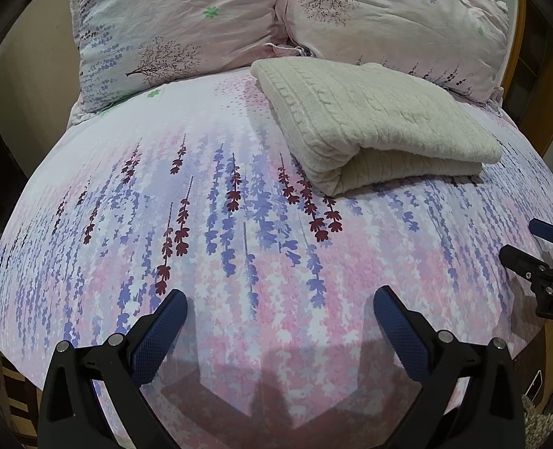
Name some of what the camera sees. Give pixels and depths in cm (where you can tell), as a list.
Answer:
- flowered bed sheet [227,227]: 13.3 cm
- cream cable-knit garment [373,121]

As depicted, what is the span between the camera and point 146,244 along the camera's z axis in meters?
0.131

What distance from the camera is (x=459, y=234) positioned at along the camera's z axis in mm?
120

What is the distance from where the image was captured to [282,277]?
0.112m

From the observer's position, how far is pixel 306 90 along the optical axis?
0.446ft

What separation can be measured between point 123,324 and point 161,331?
49 millimetres

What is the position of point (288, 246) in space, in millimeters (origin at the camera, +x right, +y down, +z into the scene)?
(7, 12, 123)

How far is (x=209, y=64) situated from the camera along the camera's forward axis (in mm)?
292

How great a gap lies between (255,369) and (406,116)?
0.579ft

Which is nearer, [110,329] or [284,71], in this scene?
[110,329]

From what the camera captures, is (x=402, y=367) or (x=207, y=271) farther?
(x=207, y=271)

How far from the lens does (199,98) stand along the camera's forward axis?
25.2cm

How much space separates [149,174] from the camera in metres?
0.169

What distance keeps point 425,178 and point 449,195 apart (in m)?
0.027

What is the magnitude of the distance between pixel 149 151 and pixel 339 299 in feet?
0.691

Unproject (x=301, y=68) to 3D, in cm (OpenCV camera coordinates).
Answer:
(2.1, -13.4, 15.8)

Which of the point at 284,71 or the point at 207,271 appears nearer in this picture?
the point at 207,271

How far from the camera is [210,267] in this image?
0.118 m
